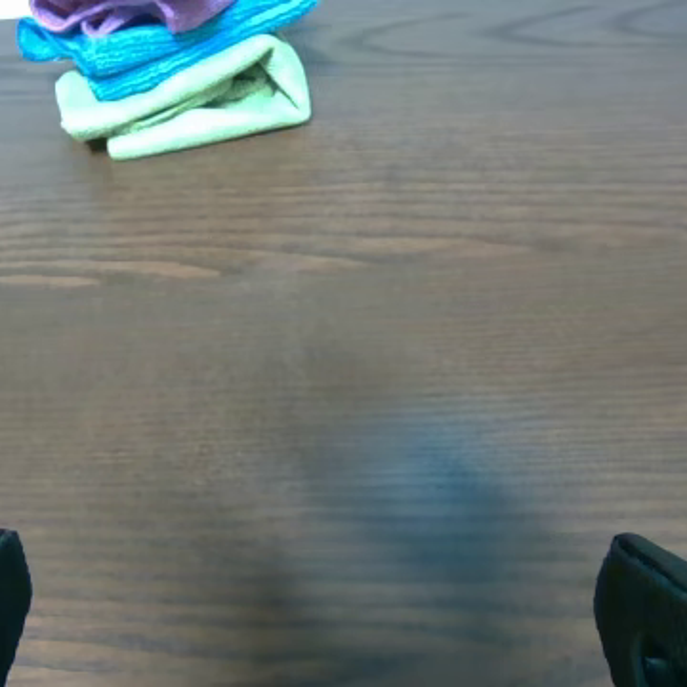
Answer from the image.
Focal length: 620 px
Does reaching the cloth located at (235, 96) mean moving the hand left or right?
left
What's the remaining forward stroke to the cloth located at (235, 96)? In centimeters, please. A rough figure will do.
35 cm
